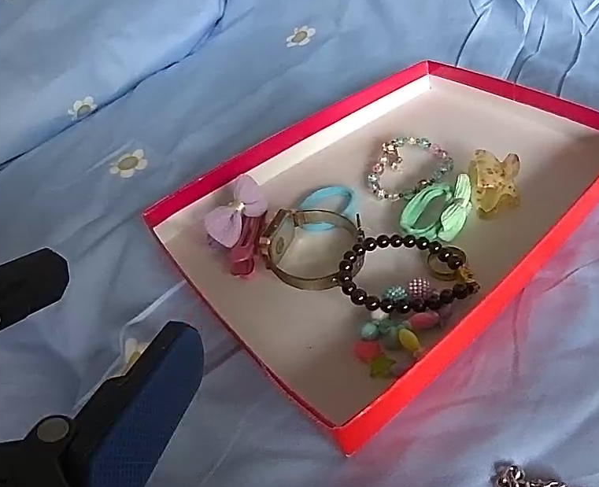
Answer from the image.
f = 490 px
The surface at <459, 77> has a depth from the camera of 15.2 inches.
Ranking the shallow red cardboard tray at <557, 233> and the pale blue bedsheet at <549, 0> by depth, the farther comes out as the pale blue bedsheet.
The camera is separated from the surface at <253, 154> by 13.8 inches.
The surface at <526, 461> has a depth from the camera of 6.3 inches.
